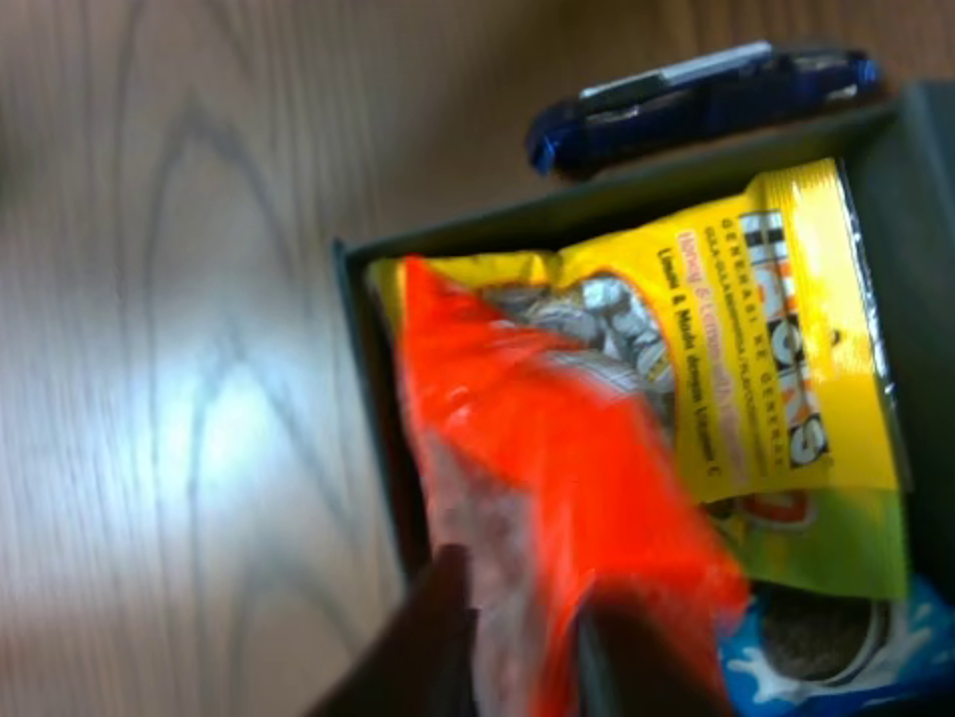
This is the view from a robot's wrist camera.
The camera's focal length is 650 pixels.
Question: Vector, fingertips to the blue snack wrapper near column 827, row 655, camera axes x forward, y left, z up, mm.
Answer: [120, -107, -66]

